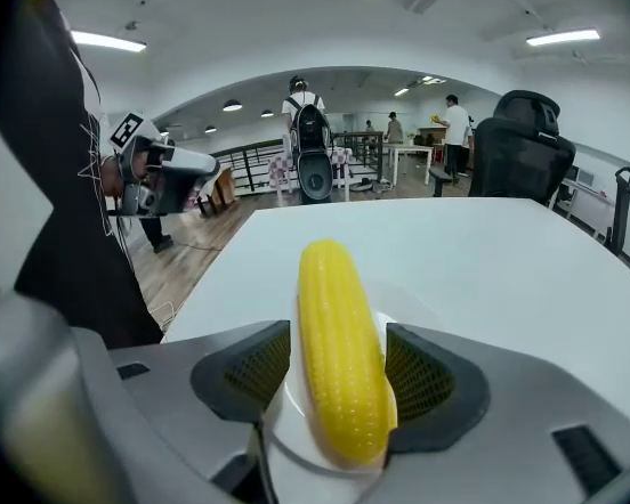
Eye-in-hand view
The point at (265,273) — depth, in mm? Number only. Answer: 232
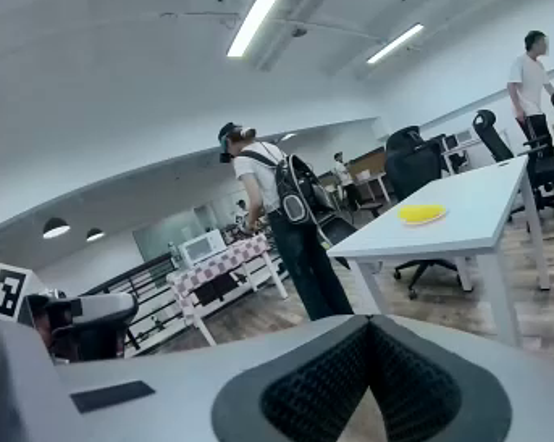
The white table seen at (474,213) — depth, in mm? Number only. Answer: 500
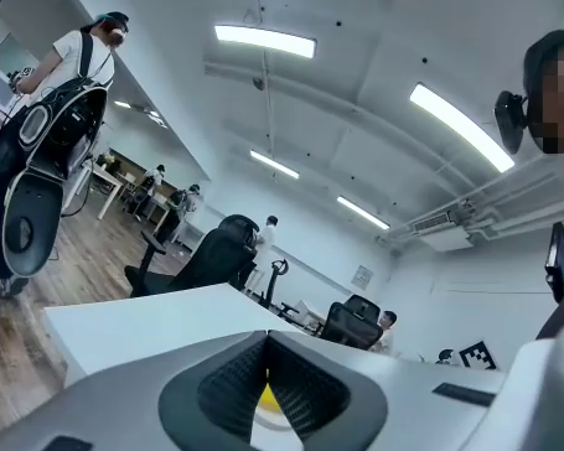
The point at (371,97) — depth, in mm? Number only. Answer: 2262
